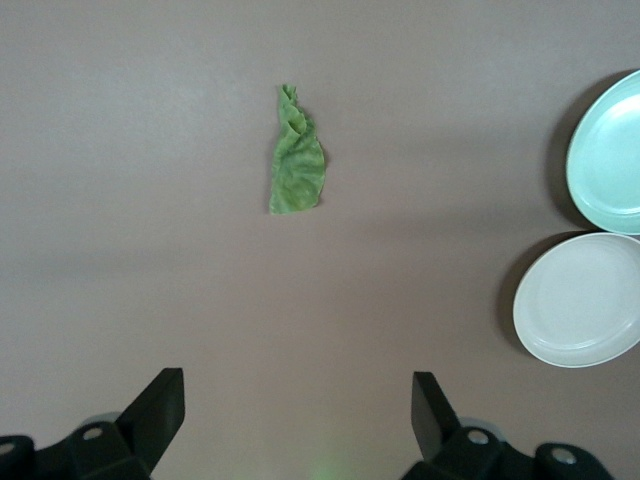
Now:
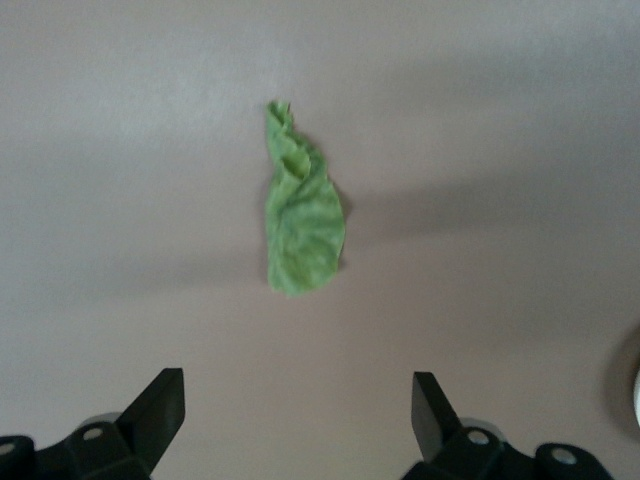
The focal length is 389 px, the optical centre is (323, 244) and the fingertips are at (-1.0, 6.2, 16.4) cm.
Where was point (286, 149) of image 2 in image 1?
[291, 114]
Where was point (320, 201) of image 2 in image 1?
[310, 152]
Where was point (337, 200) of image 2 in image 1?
[321, 153]
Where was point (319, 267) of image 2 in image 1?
[306, 197]
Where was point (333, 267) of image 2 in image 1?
[315, 200]
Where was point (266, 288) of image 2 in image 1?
[267, 213]
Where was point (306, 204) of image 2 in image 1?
[300, 154]
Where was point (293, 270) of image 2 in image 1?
[288, 197]
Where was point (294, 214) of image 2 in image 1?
[291, 160]
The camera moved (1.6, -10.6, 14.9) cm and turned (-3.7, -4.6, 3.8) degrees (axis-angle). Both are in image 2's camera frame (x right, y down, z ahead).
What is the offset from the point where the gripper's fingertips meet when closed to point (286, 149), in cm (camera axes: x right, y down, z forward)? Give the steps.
Match in image 1: (291, 114)
Lens distortion: small
Corrected for the turn = (291, 114) rotated by (3.7, 4.6, -3.8) degrees = (312, 87)
Disparity in y = 87 - 149 = -62 px
Pixels from centre = 87 - 244 = -157 px
Depth = (focal length · move down - pixels from centre · move ahead) / disparity = (389 · (-10.6) - (-157) · 14.9) / (-62) = (-4123.4 - (-2339.3)) / (-62) = -1784.1 / (-62) = 28.8 cm
Right of the camera = (x - centre x) · depth / focal length = (286 - 323) · 28.8 / 389 = -2.7 cm
Down from the camera = (y - centre y) · depth / focal length = (149 - 244) · 28.8 / 389 = -7.0 cm
Offset = (right, down, depth) - fingertips = (-2.7, -7.0, 28.8) - (-1.0, 6.2, 16.4) = (-1.7, -13.2, 12.4) cm
Is that point where the fingertips would close? no
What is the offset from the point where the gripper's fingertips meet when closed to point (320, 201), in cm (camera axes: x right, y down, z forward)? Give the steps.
Match in image 1: (310, 152)
Lens distortion: small
Corrected for the turn = (310, 152) rotated by (3.7, 4.6, -3.8) degrees = (334, 125)
Disparity in y = 125 - 201 = -76 px
Pixels from centre = 125 - 244 = -119 px
Depth = (focal length · move down - pixels from centre · move ahead) / disparity = (389 · (-10.6) - (-119) · 14.9) / (-76) = (-4123.4 - (-1773.1)) / (-76) = -2350.3 / (-76) = 30.9 cm
Right of the camera = (x - centre x) · depth / focal length = (320 - 323) · 30.9 / 389 = -0.2 cm
Down from the camera = (y - centre y) · depth / focal length = (201 - 244) · 30.9 / 389 = -3.4 cm
Offset = (right, down, depth) - fingertips = (-0.2, -3.4, 30.9) - (-1.0, 6.2, 16.4) = (0.8, -9.6, 14.5) cm
Is that point where the fingertips would close? no
